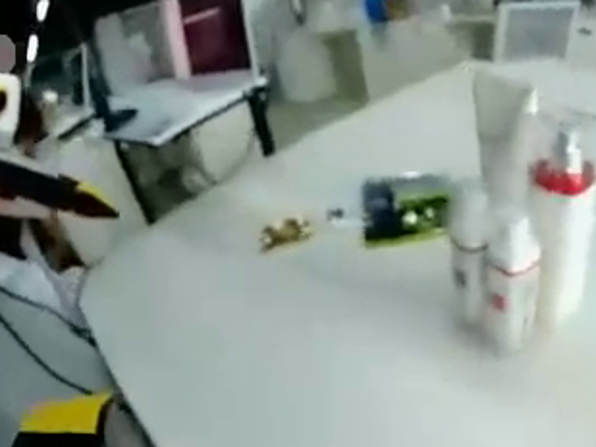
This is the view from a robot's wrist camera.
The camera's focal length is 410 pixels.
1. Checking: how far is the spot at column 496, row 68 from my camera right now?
~97.2 cm
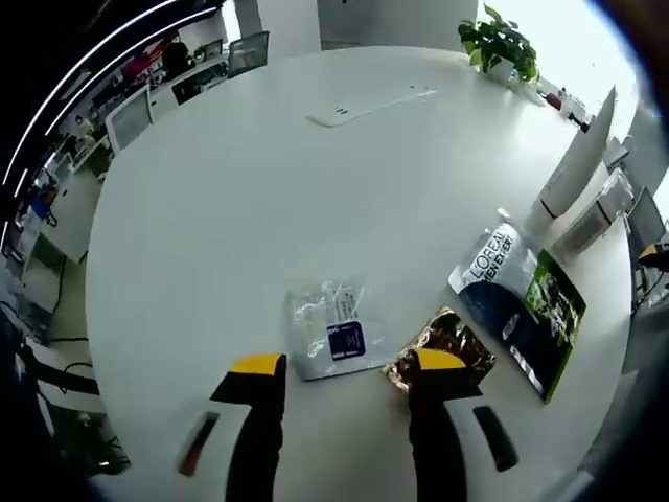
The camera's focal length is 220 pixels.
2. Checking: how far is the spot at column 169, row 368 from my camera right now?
~12.1 cm
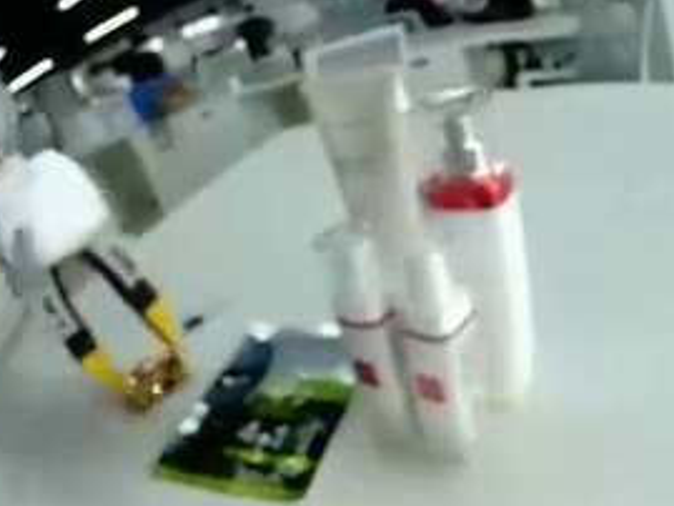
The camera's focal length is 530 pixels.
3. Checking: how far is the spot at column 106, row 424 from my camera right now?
~36.2 cm
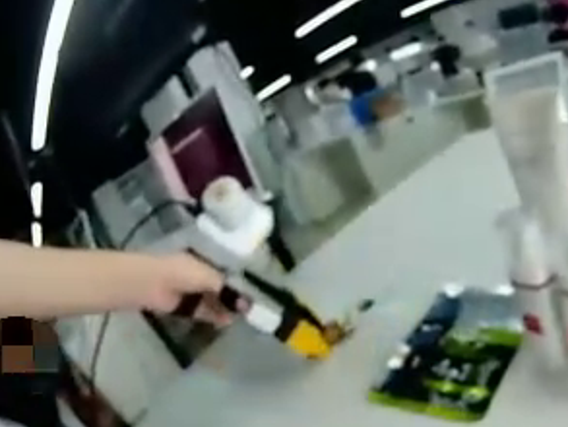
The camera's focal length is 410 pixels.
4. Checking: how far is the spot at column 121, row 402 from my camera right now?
~172.2 cm
